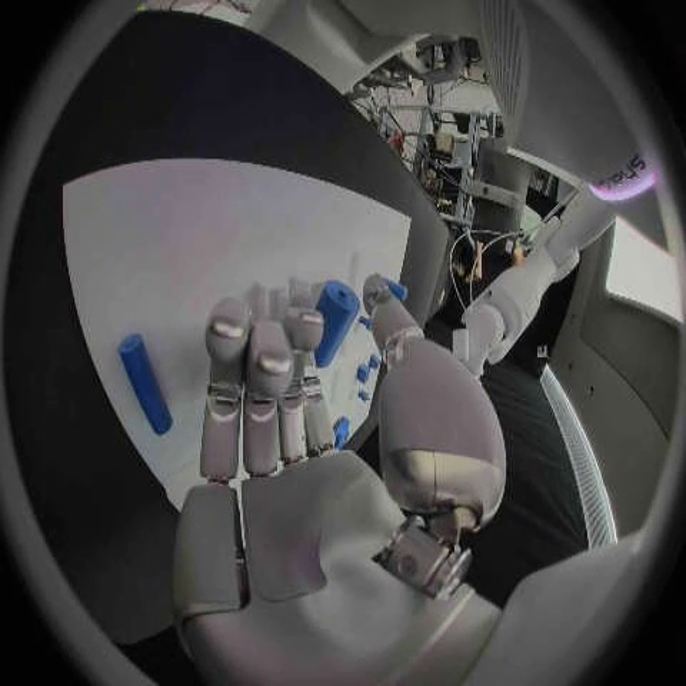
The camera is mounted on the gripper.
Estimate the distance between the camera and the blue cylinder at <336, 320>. The camera is 15.5cm from the blue cylinder at <336, 320>.
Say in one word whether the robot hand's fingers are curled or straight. Curled
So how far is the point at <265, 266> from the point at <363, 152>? approx 13.8cm
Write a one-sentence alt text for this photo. A fisheye view of a grey robotic hand above a white surface with blue cylinders and smaller blue pieces.
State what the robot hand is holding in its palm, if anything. Nothing, the palm is empty
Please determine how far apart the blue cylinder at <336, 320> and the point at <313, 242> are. I'd say 5.6cm.
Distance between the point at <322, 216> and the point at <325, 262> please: 3.4cm
